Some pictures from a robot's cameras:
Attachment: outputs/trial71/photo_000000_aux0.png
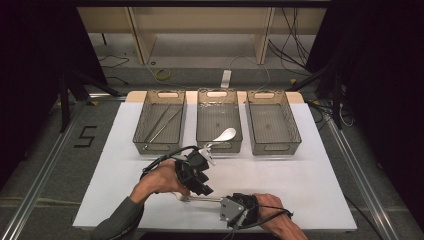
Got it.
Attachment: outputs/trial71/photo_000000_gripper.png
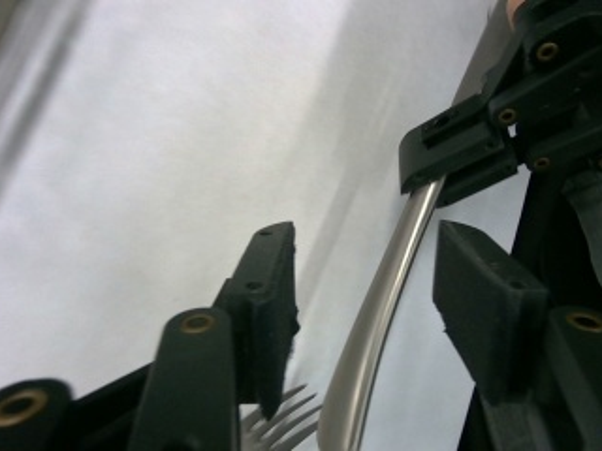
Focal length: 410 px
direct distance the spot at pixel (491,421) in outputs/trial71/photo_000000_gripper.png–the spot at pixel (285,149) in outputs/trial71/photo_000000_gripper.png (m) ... 0.199
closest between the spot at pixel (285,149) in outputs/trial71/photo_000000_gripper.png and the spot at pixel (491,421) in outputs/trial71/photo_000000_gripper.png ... spot at pixel (285,149) in outputs/trial71/photo_000000_gripper.png
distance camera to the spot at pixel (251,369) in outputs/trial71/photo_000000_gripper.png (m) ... 0.075
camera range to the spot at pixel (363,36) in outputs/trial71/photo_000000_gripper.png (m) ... 0.207
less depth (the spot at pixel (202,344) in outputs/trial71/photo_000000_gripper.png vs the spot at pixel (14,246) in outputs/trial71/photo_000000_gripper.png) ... spot at pixel (202,344) in outputs/trial71/photo_000000_gripper.png
